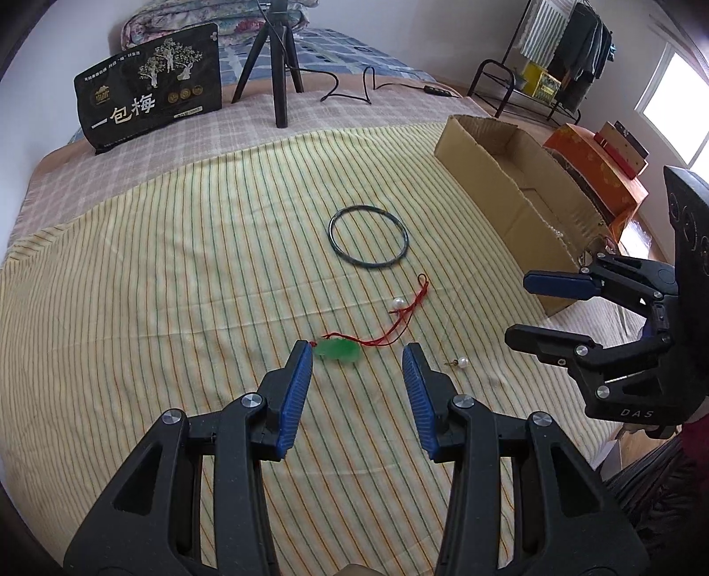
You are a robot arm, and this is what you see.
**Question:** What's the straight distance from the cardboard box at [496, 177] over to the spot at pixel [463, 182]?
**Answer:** Around 5.7 centimeters.

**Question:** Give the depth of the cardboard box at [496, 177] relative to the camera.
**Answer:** Around 23.8 centimeters.

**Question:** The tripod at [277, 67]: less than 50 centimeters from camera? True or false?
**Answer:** True.

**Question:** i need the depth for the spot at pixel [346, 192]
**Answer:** Around 25.6 centimeters.

